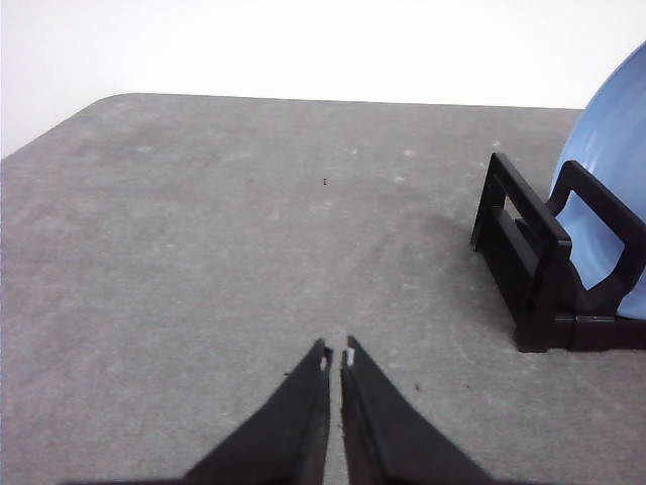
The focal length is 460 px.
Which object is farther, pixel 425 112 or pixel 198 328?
pixel 425 112

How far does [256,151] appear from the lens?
0.53 meters

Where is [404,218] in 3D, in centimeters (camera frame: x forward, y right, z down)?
(41.1, 6.1, -2.1)

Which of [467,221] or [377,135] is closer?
[467,221]

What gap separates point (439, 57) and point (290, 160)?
30.2 centimetres

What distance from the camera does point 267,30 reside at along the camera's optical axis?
2.137ft

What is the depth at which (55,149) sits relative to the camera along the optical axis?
52.7 cm

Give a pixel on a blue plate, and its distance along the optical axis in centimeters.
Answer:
(611,172), 34.5 centimeters

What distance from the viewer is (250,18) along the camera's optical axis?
2.114ft

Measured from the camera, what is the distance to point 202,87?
697 mm

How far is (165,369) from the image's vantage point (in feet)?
0.86

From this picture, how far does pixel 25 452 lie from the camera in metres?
0.22

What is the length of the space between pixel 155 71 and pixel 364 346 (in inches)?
23.25

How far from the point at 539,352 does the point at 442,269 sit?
0.305 feet

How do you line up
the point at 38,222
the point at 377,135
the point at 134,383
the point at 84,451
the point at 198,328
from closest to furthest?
the point at 84,451, the point at 134,383, the point at 198,328, the point at 38,222, the point at 377,135

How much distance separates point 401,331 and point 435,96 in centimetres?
49.5

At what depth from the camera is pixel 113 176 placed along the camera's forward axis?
47.0cm

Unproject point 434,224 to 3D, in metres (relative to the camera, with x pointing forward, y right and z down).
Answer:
(0.404, 0.087, -0.015)

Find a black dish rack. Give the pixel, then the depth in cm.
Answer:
[540,274], 25.5 cm
